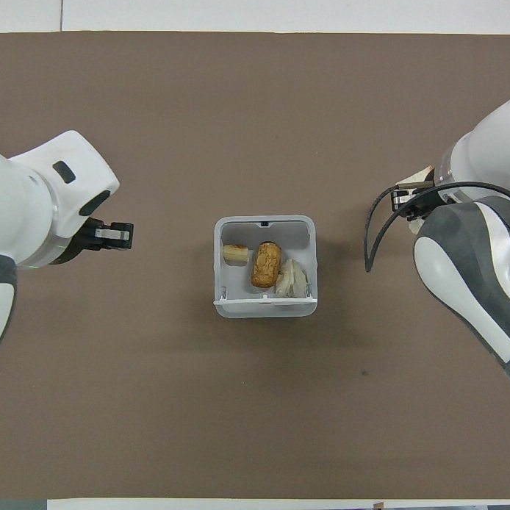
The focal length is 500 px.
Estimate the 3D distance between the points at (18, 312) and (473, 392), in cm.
72.7
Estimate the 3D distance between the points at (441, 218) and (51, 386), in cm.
67.3
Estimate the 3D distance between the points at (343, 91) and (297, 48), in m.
0.112
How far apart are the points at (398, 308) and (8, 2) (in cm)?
88.3
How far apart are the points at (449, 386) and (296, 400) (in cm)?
25.5
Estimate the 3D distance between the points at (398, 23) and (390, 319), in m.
0.525
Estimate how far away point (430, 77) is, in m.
0.888
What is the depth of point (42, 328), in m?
0.835
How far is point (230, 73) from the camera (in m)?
0.888
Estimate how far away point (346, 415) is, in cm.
82.2
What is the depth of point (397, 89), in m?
0.886
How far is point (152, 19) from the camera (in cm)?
90.6
